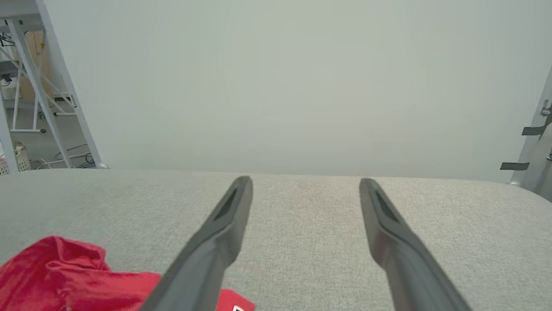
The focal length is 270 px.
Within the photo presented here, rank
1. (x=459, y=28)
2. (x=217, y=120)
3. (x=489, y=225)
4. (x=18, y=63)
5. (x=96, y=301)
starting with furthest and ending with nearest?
1. (x=18, y=63)
2. (x=217, y=120)
3. (x=459, y=28)
4. (x=489, y=225)
5. (x=96, y=301)

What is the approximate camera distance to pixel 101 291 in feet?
0.697

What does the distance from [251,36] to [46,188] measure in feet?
1.634

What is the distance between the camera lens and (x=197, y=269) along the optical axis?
2.80 inches

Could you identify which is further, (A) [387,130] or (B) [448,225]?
(A) [387,130]

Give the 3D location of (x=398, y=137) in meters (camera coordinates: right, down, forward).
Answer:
(0.301, -0.043, 0.644)

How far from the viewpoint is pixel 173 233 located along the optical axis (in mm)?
343

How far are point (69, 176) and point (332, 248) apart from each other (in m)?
0.522

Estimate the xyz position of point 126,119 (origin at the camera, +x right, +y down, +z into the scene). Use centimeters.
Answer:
(-42.4, -10.1, 79.3)

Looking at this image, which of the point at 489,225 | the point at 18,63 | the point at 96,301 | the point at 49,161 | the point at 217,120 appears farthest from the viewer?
the point at 18,63

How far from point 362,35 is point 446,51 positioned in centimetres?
18.2

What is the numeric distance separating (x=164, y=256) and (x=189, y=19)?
542mm

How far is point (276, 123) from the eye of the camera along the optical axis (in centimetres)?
69.4

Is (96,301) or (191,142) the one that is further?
(191,142)

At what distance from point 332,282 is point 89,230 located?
318mm

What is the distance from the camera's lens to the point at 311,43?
0.596 metres

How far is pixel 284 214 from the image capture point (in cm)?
36.6

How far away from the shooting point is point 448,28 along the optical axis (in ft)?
1.733

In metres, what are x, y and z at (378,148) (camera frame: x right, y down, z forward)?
(0.258, -0.017, 0.666)

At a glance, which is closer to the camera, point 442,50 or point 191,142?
point 442,50

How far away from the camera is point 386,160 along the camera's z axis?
67.4 centimetres

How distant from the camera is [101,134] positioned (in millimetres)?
838

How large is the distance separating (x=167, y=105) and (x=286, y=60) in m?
0.345
